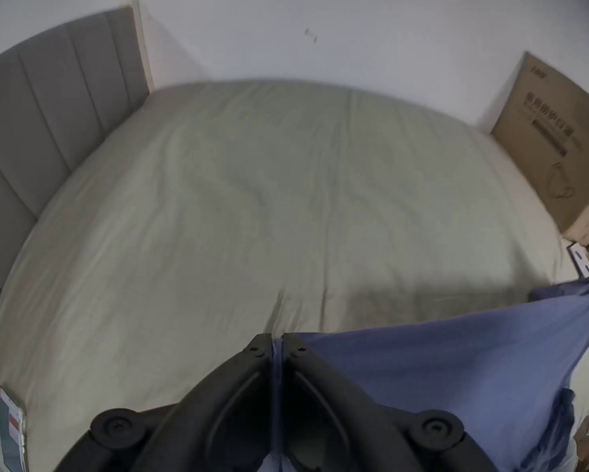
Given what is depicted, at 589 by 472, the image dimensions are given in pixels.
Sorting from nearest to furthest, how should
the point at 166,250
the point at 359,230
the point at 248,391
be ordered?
the point at 248,391
the point at 166,250
the point at 359,230

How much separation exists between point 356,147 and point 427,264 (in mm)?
264

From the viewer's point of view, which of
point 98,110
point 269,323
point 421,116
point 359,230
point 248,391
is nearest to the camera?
point 248,391

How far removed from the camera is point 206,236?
27.3cm

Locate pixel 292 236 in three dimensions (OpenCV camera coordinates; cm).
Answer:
(-0.2, 0.0, 28.5)

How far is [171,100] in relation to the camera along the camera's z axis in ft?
1.780

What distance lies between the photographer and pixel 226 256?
0.851ft

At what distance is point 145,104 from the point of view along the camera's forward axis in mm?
549

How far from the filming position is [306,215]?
12.10 inches

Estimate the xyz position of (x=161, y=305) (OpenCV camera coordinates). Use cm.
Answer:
(-14.8, 7.8, 21.6)

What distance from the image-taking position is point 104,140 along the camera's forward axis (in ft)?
1.380

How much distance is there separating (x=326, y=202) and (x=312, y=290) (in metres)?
0.137

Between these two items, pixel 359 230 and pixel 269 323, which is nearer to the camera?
pixel 269 323

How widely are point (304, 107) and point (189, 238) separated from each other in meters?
0.449

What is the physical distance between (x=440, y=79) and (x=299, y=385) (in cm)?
102.0

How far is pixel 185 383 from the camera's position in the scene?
17.3cm

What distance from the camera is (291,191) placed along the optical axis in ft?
1.090

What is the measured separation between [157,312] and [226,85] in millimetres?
711

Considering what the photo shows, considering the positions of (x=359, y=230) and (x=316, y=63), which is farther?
(x=316, y=63)

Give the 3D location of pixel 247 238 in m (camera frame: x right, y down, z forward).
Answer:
(-0.058, 0.003, 0.277)

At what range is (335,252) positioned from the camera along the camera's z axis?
278 millimetres

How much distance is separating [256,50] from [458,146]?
2.341ft

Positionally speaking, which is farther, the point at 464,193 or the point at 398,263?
the point at 464,193
